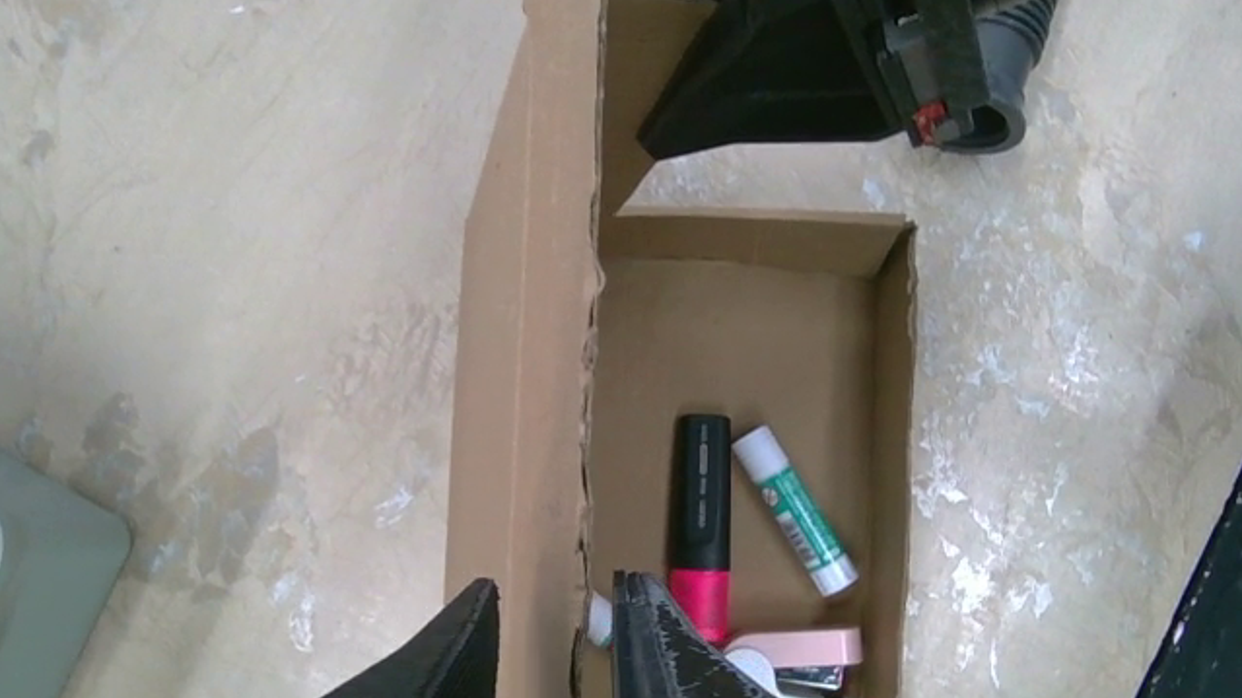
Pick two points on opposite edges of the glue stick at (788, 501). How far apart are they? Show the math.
Actual size ≈ 8.3 cm
Edge pixels: (748, 435), (842, 589)
Apparent size = sqrt((842 - 748)^2 + (589 - 435)^2) = 180 px
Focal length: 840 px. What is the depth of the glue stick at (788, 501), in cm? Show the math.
Depth = focal length * actual size / apparent size = 840 * 8.3 / 180 = 38.7 cm
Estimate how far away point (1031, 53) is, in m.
0.37
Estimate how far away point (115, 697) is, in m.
0.43
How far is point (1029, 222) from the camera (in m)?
0.40
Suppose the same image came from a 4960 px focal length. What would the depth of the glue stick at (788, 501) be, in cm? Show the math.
Depth = focal length * actual size / apparent size = 4960 * 8.3 / 180 = 228.7 cm
